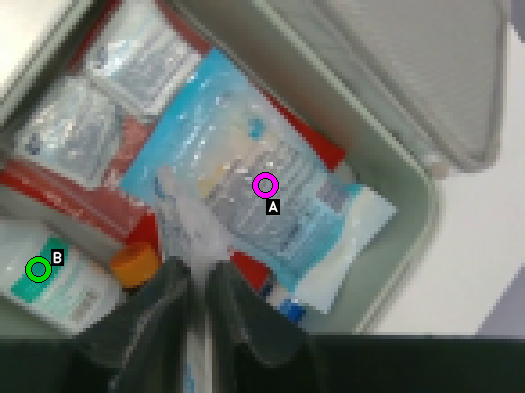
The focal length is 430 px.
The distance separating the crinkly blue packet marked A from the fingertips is 12.8 cm.
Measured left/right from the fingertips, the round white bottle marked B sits 8.7 cm left.
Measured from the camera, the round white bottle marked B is 22.5 cm away.
